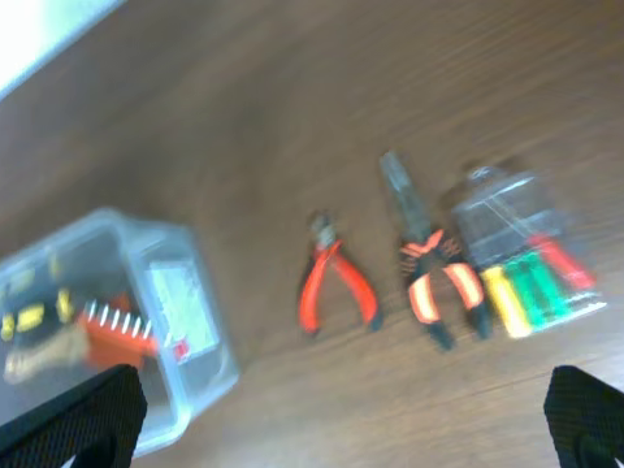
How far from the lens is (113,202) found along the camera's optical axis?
0.470m

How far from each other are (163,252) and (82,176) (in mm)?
190

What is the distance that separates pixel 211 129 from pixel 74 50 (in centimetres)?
20.8

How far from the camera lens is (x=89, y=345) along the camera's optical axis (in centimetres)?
47.0

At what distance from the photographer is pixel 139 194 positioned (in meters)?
0.457

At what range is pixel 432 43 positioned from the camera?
34.4 cm

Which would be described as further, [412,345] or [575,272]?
[412,345]

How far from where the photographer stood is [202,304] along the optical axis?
40.0 cm

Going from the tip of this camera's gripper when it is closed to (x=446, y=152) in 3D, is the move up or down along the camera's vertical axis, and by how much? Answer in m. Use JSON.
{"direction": "up", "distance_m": 0.101}

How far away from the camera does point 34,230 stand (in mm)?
515

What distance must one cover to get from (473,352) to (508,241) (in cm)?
9.5

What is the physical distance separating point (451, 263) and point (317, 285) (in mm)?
120

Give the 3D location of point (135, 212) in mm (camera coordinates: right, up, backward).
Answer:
(-185, 23, -460)

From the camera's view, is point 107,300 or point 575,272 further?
point 107,300

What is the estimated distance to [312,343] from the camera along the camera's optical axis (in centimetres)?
38.5

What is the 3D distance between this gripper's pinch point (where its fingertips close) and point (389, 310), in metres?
0.272

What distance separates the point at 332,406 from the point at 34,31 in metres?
0.498

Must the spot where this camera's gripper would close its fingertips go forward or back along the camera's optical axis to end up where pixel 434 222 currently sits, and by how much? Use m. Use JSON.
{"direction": "forward", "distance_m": 0.248}

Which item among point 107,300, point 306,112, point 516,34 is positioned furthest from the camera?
point 107,300

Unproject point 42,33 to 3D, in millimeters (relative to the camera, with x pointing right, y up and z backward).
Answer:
(-293, 219, -478)

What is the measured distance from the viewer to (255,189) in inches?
15.99

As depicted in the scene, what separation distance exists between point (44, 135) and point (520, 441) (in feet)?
1.902

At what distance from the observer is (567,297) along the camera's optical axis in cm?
30.2

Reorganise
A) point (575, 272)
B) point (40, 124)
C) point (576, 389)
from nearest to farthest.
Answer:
point (576, 389)
point (575, 272)
point (40, 124)

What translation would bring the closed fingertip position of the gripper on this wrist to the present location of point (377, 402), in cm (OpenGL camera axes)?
(5.1, -11.2, -26.8)

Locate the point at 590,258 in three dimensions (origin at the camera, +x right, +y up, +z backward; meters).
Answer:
(0.209, -0.018, -0.300)

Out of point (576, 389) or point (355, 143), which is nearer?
point (576, 389)
